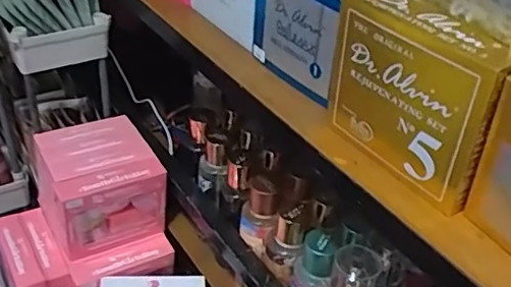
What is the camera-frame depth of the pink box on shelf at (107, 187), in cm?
86.1
